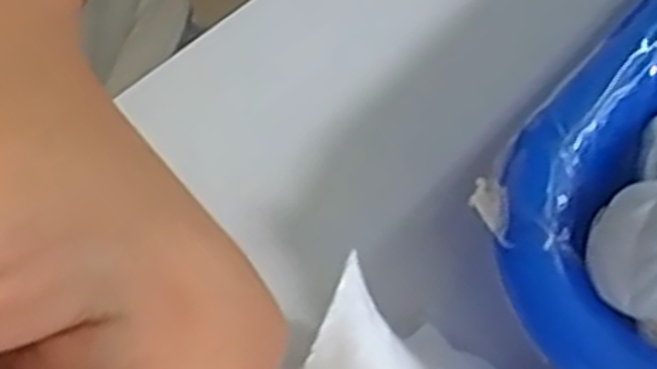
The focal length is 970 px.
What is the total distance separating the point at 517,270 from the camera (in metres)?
0.140

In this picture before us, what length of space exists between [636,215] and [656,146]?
0.074 feet

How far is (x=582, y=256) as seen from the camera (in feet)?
0.457

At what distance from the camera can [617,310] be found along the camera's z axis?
136 millimetres

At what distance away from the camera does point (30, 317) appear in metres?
0.102

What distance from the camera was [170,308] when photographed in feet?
0.329

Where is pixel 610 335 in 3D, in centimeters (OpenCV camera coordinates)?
(4.0, 2.1, 13.6)

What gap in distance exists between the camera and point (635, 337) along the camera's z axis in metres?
0.137

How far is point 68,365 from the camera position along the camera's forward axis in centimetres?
10.0

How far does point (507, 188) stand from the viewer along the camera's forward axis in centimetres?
14.2

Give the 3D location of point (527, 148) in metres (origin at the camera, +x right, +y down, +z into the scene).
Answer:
(0.030, -0.006, 0.147)

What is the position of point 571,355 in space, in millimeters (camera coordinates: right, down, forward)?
(34, 24, 137)

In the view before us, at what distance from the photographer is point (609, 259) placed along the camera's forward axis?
0.442 feet
